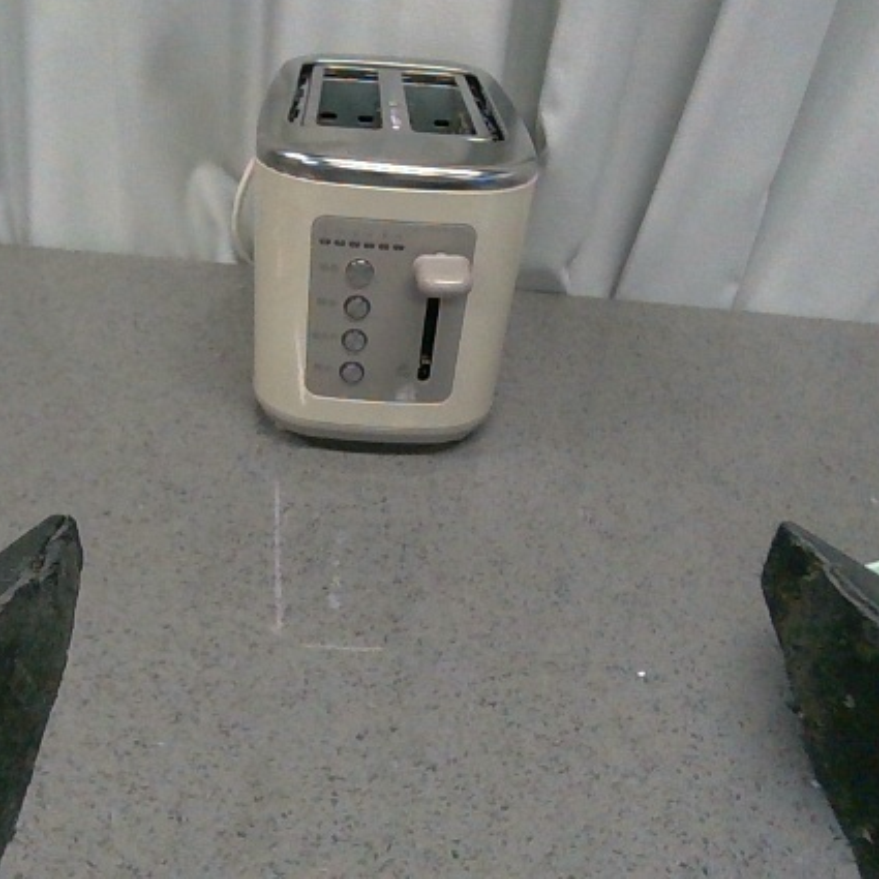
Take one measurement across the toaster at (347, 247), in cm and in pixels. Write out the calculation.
True span ~ 14.3 cm
Endpoints: (253, 242), (518, 257)
Span in the image = sqrt((518 - 253)**2 + (257 - 242)**2) = 265 px
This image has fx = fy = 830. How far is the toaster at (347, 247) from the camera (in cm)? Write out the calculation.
Distance from the camera = focal length * true span / span in the image = 830 * 14.3 / 265 = 44.8 cm
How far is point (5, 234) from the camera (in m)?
0.746
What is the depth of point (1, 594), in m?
0.081
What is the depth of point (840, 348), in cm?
67.2
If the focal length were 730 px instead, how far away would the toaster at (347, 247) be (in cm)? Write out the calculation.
Distance from the camera = focal length * true span / span in the image = 730 * 14.3 / 265 = 39.4 cm
